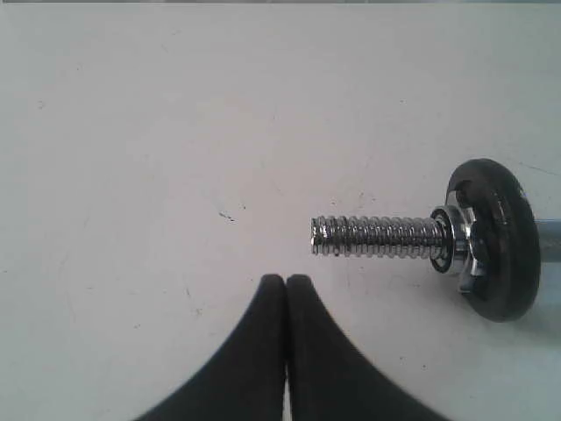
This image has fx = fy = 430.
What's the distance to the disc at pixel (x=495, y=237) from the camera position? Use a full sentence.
Relative to the camera, the disc at pixel (x=495, y=237) sits at a depth of 22.4 cm.
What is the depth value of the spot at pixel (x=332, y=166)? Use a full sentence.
The spot at pixel (x=332, y=166) sits 36.6 cm from the camera.
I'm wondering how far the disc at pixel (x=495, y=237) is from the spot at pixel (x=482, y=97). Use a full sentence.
A string stretched from the spot at pixel (x=482, y=97) to the disc at pixel (x=495, y=237) would measure 27.9 cm.
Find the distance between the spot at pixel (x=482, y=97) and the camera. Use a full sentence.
The spot at pixel (x=482, y=97) is at a depth of 45.5 cm.
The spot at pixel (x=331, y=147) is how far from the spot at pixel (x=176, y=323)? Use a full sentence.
From the spot at pixel (x=176, y=323) to the spot at pixel (x=331, y=147) it is 20.5 cm.
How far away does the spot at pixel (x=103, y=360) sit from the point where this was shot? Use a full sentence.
From the look of it, the spot at pixel (x=103, y=360) is 24.0 cm from the camera.
